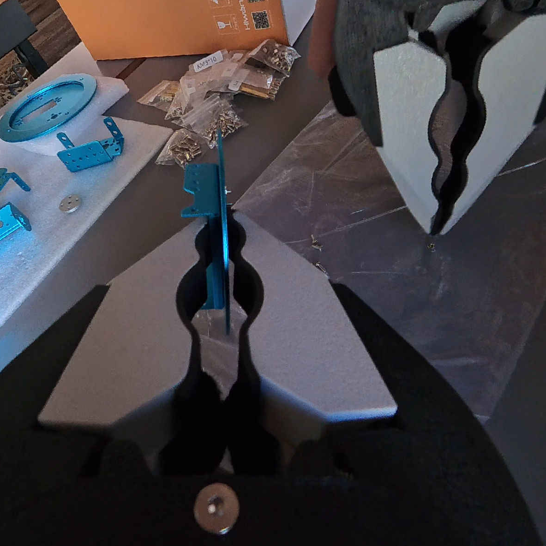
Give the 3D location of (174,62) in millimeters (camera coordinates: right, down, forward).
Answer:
(-118, -244, 401)

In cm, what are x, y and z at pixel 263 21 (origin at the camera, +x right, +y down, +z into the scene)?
(-1.2, -23.8, 33.6)

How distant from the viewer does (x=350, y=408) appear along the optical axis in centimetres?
7.1

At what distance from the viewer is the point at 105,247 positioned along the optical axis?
0.267 metres

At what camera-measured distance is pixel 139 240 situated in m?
0.264

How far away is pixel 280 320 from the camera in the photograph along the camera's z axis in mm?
87

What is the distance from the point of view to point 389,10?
133 mm

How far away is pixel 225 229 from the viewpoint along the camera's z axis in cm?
11.3

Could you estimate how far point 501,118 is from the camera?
0.518 feet

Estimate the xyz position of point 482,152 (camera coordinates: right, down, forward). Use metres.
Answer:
(0.086, -0.052, 0.167)

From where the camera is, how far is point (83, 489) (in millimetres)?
50

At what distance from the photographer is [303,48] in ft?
1.169
